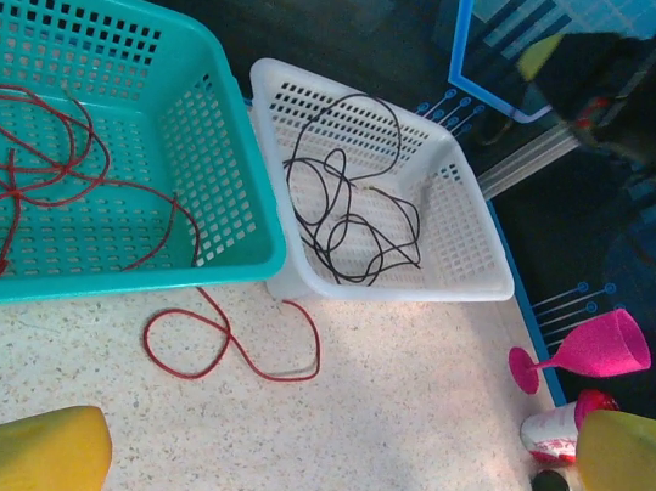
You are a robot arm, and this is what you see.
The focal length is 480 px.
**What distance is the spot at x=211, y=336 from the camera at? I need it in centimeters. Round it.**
43 centimeters

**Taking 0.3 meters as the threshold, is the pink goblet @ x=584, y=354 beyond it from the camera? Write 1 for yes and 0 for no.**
1

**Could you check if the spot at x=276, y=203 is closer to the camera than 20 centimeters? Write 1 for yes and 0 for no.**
0

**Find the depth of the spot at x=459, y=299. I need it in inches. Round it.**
20 inches

